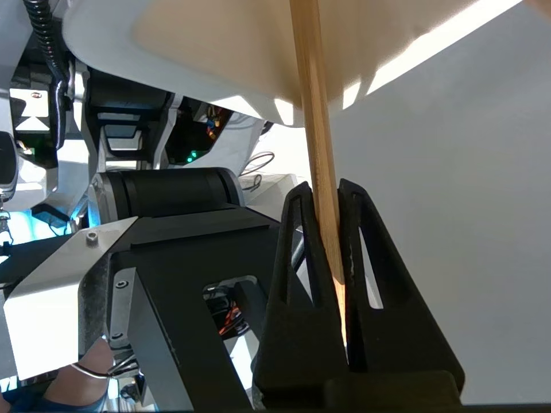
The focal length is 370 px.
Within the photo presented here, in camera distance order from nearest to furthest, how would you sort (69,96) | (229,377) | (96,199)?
(229,377) < (96,199) < (69,96)

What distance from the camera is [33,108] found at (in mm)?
577

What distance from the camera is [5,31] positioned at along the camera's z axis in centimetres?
41.4

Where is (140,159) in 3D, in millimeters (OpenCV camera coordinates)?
(-246, -85, 696)

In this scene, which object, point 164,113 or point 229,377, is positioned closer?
point 229,377

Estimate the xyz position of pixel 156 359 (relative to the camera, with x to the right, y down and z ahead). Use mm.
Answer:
(-107, 139, 340)

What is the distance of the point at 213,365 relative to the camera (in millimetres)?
304

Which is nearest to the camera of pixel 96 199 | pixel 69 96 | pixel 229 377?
pixel 229 377

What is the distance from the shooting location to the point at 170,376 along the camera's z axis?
1.028 ft

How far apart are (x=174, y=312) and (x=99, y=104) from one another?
1.407ft

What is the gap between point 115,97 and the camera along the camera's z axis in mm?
612

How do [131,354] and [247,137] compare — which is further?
[247,137]

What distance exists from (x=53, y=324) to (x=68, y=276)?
5.5 centimetres

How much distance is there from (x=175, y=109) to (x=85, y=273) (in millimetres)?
415

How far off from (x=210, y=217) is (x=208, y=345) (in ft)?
0.492

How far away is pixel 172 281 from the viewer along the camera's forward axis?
1.150 ft

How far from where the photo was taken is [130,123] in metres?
0.665

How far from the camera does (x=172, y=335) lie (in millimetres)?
313

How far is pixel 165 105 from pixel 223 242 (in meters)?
0.360

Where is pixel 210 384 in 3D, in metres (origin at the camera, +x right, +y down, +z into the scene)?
(-0.051, 0.139, 0.293)

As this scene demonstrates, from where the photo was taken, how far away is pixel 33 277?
0.311m

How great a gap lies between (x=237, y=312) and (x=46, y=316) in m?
0.228

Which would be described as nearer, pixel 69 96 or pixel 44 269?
pixel 44 269
